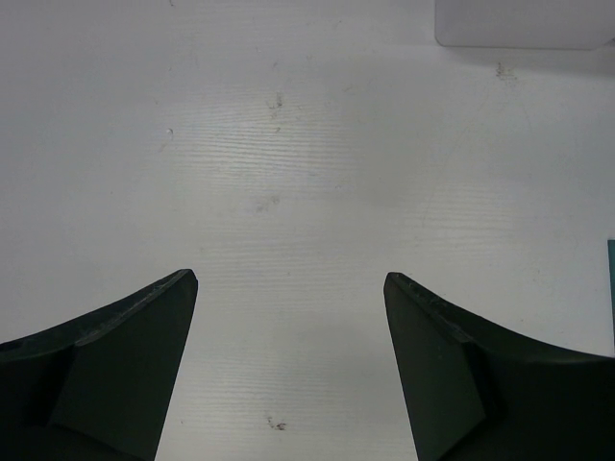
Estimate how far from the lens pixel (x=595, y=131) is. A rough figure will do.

31 cm, roughly.

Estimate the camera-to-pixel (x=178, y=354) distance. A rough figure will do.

The camera is 13 cm from pixel (x=178, y=354).

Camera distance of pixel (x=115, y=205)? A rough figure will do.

The camera is 32 cm from pixel (x=115, y=205).

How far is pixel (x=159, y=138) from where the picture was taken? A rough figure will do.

32 cm, roughly.

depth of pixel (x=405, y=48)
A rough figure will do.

32 cm or so.

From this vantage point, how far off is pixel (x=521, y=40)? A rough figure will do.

It's roughly 30 cm from the lens.

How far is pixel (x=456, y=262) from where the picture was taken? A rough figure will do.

Looks like 32 cm.

